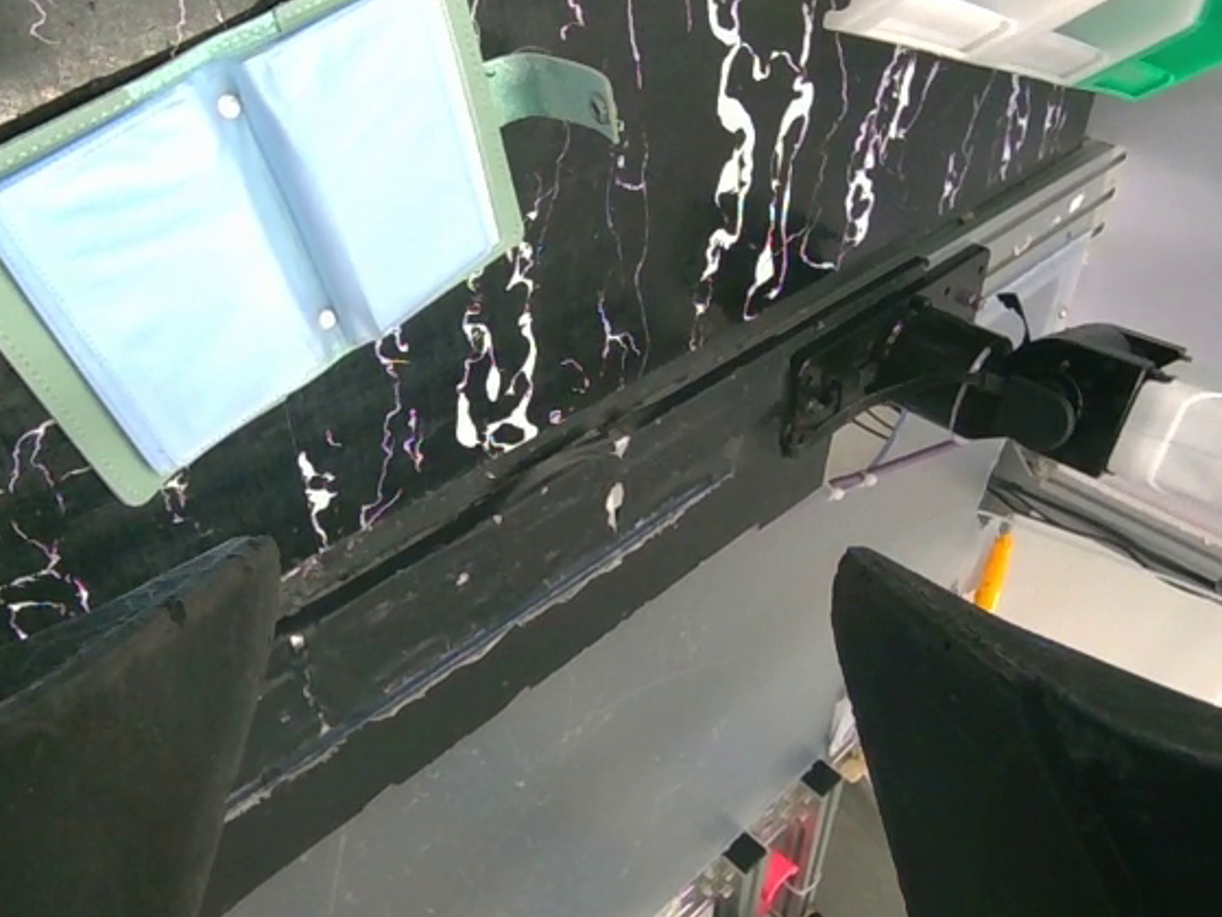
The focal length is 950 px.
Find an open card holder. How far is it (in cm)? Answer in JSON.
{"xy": [225, 195], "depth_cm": 25.1}
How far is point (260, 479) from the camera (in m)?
0.309
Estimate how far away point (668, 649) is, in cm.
56.4
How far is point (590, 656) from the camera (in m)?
0.504
